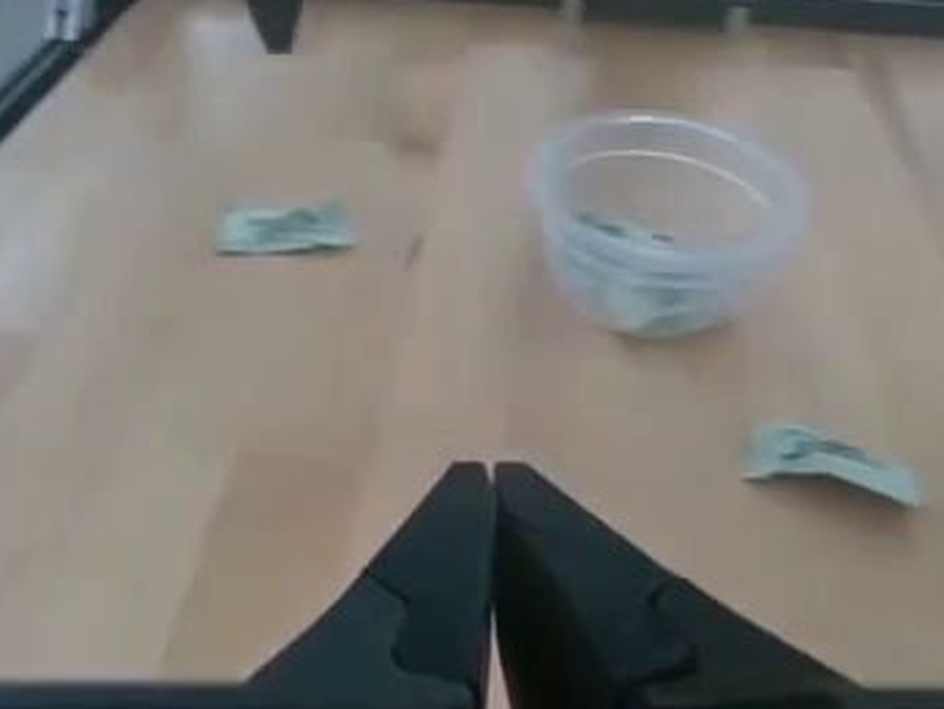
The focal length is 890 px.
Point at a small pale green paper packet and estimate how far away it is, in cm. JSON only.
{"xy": [798, 451], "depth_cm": 30.7}
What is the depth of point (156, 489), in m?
0.30
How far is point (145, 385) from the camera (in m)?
0.34
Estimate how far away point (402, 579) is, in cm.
7.4
